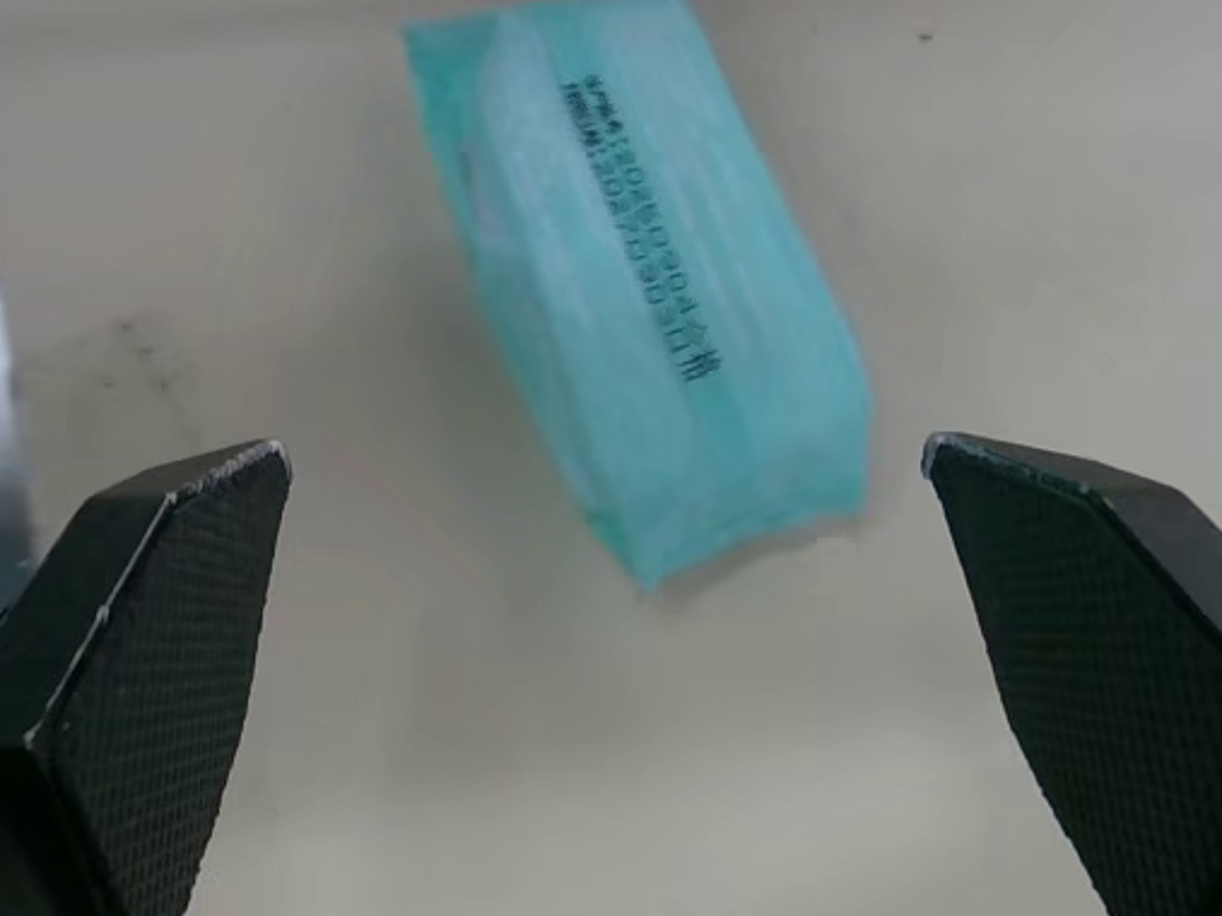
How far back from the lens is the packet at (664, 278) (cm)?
about 13.2 centimetres
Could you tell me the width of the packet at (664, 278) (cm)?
about 4.7 centimetres
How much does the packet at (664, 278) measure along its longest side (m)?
about 0.088 metres
